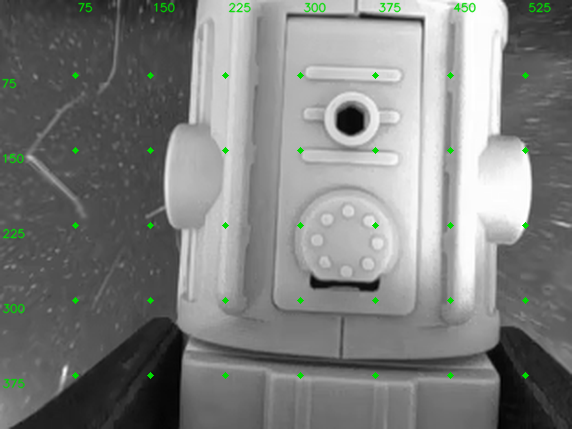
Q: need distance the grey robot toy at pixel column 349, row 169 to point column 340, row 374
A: About 2.5 cm
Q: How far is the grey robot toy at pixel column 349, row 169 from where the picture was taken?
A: About 7.4 cm
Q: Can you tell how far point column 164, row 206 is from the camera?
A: About 16.6 cm
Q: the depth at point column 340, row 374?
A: About 7.4 cm
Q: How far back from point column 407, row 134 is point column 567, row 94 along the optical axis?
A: About 8.8 cm
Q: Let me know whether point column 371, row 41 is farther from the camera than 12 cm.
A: Nope
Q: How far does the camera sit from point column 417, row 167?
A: About 7.3 cm
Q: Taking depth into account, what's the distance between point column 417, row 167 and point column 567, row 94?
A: About 11.1 cm
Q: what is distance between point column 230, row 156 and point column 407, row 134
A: About 2.3 cm
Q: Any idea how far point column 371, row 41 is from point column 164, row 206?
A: About 10.3 cm
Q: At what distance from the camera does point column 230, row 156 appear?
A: About 7.6 cm
